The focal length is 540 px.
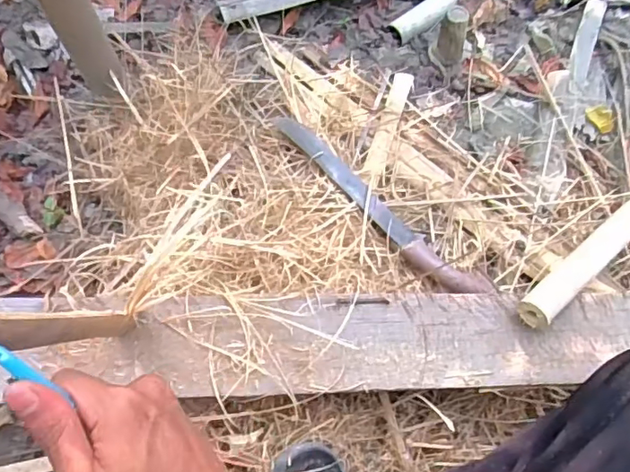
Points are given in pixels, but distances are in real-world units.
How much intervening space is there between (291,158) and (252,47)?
21.9 centimetres

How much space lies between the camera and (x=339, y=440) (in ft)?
2.168

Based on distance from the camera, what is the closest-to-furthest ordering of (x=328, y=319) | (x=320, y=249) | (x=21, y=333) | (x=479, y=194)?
1. (x=21, y=333)
2. (x=328, y=319)
3. (x=320, y=249)
4. (x=479, y=194)

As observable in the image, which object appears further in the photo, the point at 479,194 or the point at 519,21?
the point at 519,21

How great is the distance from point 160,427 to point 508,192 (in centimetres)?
67.3

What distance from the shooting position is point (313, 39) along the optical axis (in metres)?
0.988

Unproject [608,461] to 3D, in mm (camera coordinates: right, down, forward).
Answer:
(236, 182, 436)

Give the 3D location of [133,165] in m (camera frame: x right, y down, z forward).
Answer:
(-0.261, -0.101, 0.777)

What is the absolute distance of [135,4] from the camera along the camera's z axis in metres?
0.995

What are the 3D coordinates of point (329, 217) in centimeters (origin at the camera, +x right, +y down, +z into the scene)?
(2.1, -2.6, 77.6)

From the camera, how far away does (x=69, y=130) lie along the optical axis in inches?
33.31

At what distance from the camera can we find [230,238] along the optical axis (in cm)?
73.9

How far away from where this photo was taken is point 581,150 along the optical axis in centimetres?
86.0

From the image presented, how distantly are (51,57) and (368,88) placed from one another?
557 mm

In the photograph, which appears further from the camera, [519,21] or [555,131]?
[519,21]

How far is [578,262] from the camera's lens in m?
0.623

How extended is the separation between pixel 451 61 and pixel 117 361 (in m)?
0.729

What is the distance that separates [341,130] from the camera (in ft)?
2.832

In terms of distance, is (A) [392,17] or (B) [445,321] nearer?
(B) [445,321]

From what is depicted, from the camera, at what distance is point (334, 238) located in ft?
2.469

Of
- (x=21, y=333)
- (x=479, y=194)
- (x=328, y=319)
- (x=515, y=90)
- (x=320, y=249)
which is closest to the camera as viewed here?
(x=21, y=333)

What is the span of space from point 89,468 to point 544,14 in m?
1.059
